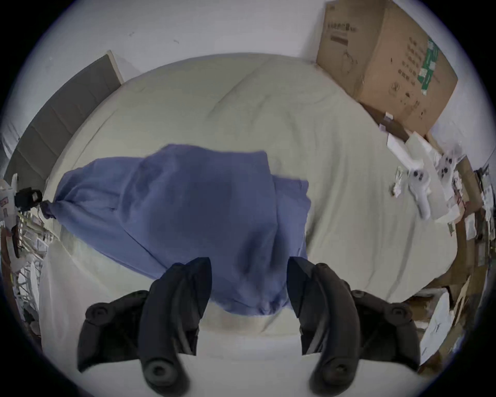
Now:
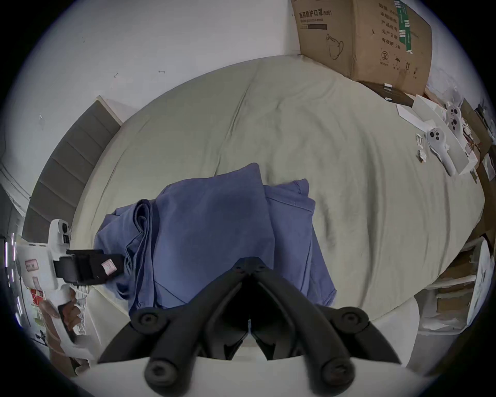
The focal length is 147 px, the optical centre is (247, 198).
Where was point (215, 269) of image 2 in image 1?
[150, 235]
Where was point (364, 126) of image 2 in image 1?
[341, 142]
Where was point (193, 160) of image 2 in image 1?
[167, 133]
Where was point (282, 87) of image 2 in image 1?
[277, 86]
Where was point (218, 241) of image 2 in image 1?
[158, 210]
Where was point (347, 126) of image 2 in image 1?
[323, 137]
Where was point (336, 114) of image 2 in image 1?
[317, 123]
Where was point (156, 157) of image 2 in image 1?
[138, 124]
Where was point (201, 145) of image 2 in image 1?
[178, 122]
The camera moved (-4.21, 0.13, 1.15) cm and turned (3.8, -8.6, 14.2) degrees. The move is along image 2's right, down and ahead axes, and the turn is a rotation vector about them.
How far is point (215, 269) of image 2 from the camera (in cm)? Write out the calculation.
Same point in image 1: (150, 235)
Lens distortion: too large to triangulate
Depth by eye ≈ 14.1 cm
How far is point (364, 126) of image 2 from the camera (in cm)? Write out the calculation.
Same point in image 1: (341, 142)
Lens distortion: too large to triangulate
Depth by eye ≈ 20.6 cm
